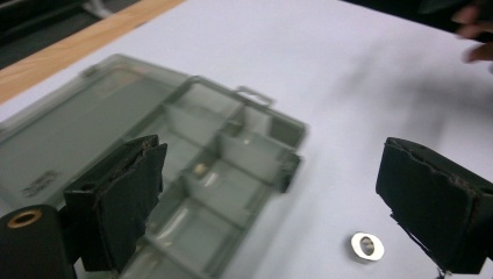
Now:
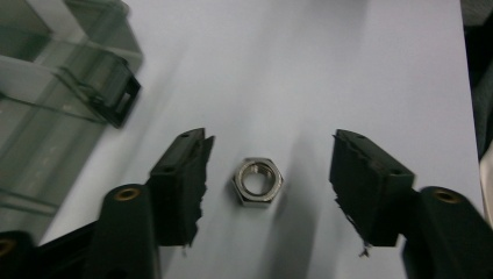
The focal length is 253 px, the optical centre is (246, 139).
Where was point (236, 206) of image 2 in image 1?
[348, 258]
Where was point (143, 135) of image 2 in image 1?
[295, 201]
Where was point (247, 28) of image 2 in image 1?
[358, 147]
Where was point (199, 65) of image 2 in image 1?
[329, 165]
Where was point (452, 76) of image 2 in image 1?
out of view
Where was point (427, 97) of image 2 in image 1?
hidden
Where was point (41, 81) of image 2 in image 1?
[263, 163]
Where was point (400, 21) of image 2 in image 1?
[463, 166]
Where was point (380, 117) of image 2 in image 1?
hidden
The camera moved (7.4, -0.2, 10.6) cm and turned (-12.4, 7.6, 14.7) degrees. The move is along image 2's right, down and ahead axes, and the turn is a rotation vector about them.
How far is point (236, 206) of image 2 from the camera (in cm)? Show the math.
Match in image 1: (348, 258)
Lens distortion: small
Corrected for the turn = (348, 258) rotated by (12.4, -7.6, -14.7) degrees = (323, 171)
Shift in x = 323 − 236 = 87 px
Pixels from centre = 323 − 246 = 77 px
Depth = (focal length × move right − pixels from centre × move ahead) / shift = (253 × 7.4 − 77 × 10.6) / 87 = (1872.2 − 816.2) / 87 = 1056 / 87 = 12.1 cm
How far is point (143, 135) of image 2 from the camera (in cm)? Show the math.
Match in image 1: (295, 201)
Lens distortion: small
Corrected for the turn = (295, 201) rotated by (12.4, -7.6, -14.7) degrees = (267, 135)
Shift in x = 267 − 143 = 124 px
Pixels from centre = 267 − 246 = 21 px
Depth = (focal length × move right − pixels from centre × move ahead) / shift = (253 × 7.4 − 21 × 10.6) / 124 = (1872.2 − 222.6) / 124 = 1649.6 / 124 = 13.3 cm
